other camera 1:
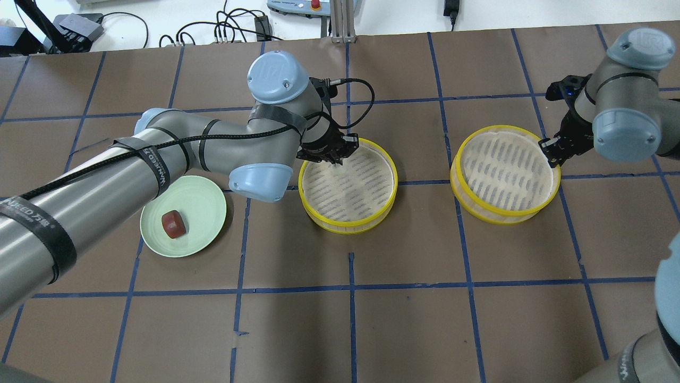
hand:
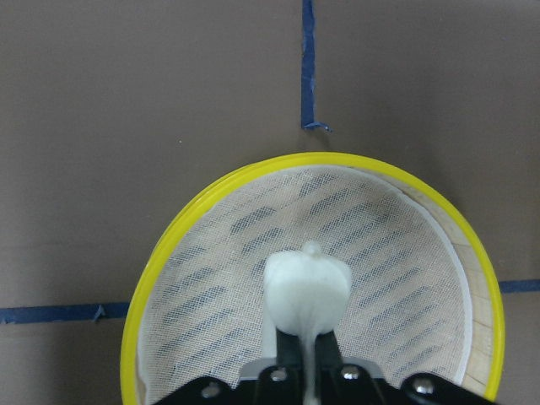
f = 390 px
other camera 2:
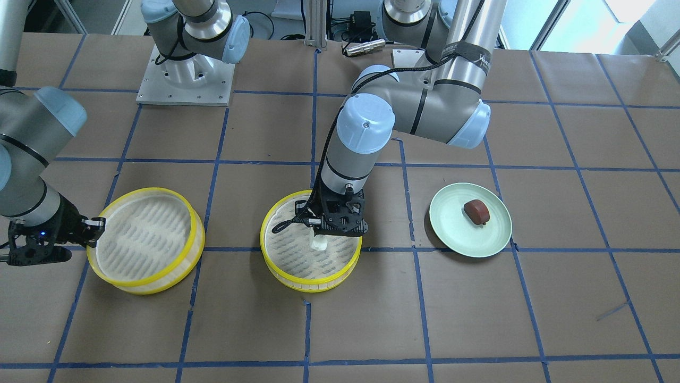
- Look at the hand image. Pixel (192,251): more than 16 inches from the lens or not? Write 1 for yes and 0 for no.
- 0
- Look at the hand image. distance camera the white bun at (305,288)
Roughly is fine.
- Its depth is about 6 inches.
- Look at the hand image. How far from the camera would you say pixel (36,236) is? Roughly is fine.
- Looks like 10 inches.
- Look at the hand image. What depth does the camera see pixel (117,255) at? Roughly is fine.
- That's 10 inches.
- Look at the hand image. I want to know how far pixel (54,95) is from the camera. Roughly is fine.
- Estimated at 10 inches.
